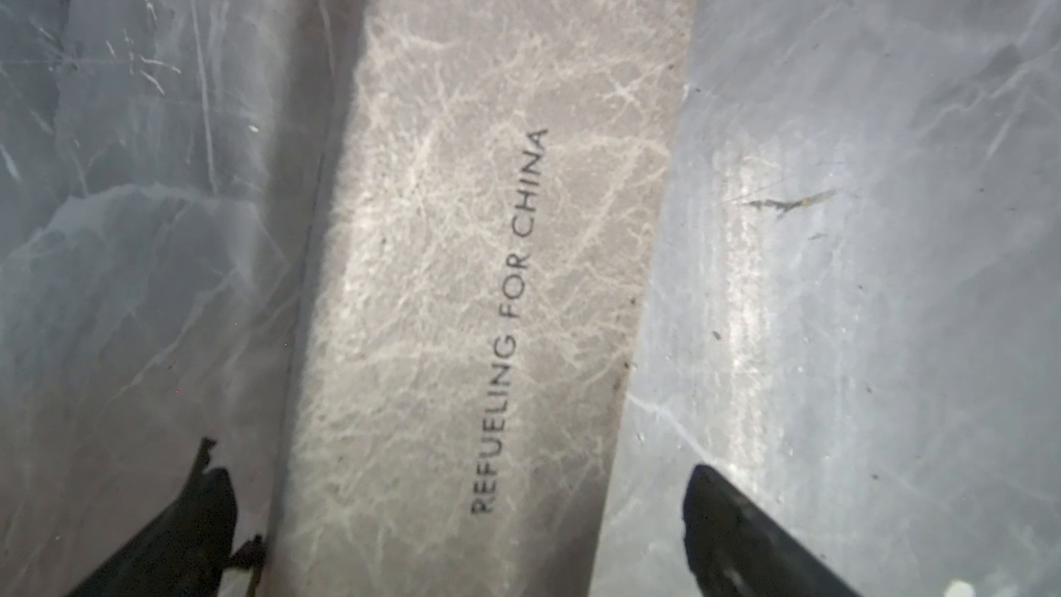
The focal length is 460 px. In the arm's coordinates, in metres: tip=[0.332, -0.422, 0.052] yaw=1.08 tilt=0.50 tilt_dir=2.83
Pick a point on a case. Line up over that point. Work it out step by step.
Case: pixel (497, 254)
Going straight down, the gripper lands at: (464, 492)
Gap right in the picture ≈ 0.007 m
Gap up in the picture ≈ 0.047 m
Picture right, in the arm's axes = (cos(yaw), sin(yaw)) = (cos(1.08), sin(1.08)) = (0.471, 0.882)
Picture up, in the arm's axes = (-sin(yaw), cos(yaw)) = (-0.882, 0.471)
Move = gap right × picture right + gap up × picture up = 0.007 × (0.471, 0.882) + 0.047 × (-0.882, 0.471) = (-0.038, 0.028) m
New position = tip + move = (0.332, -0.422) + (-0.038, 0.028) = (0.294, -0.394) m
Distance to move = √((-0.038)² + 0.028²) = 0.047 m
Lined up already (within 0.02 m)? 0.047 ≥ 0.02, so no
